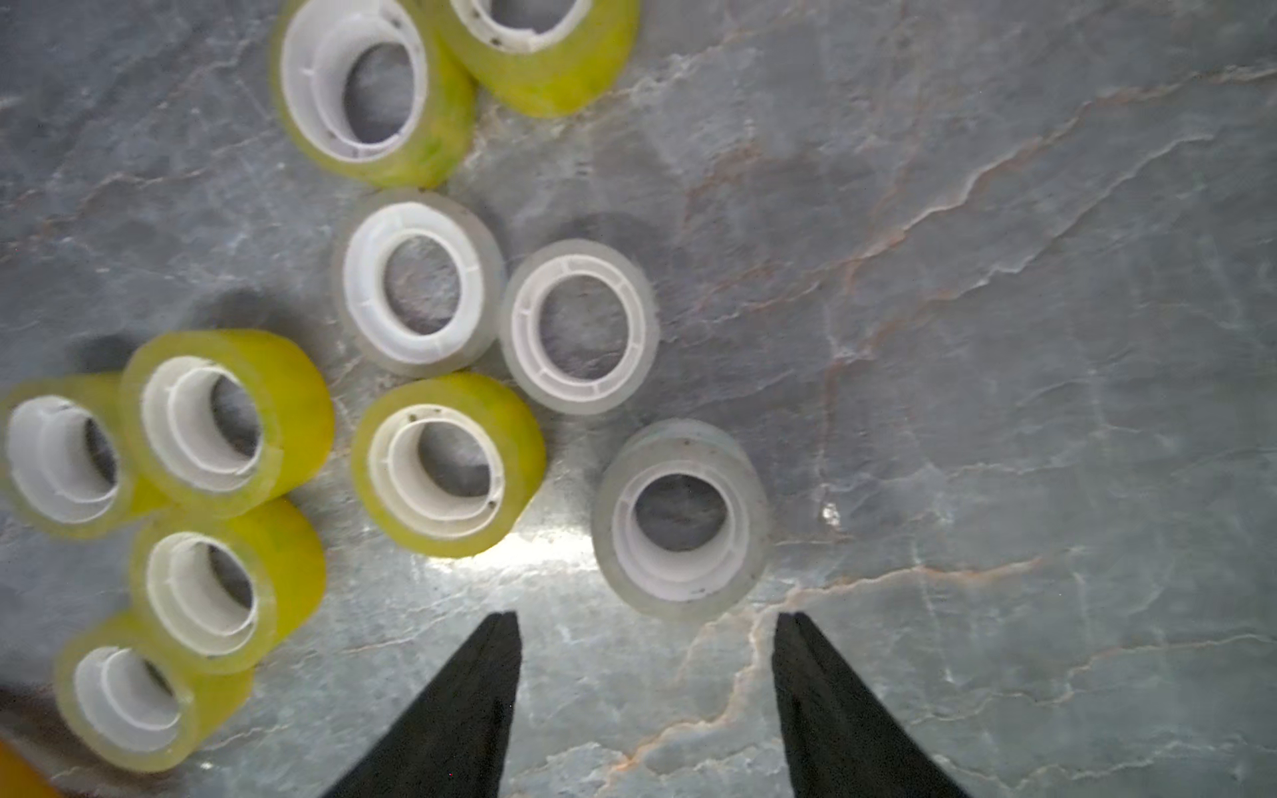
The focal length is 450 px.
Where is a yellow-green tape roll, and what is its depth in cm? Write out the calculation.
Position in the image: (441, 525)
Edges: (368, 410), (522, 511)
Span in pixels = sqrt((522 - 368)^2 + (511 - 410)^2) = 184 px
Actual span ≈ 4.7 cm
Depth = focal length * actual span / span in pixels = 450 * 4.7 / 184 = 11.5 cm
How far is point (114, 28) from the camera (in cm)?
12.4
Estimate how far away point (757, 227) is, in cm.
12.0
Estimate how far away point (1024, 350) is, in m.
0.120
